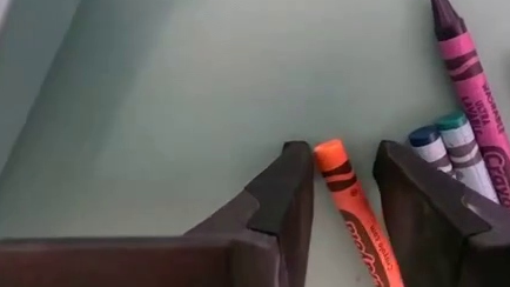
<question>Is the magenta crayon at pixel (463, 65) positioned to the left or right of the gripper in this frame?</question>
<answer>right</answer>
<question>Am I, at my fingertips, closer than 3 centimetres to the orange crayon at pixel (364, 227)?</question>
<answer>yes</answer>
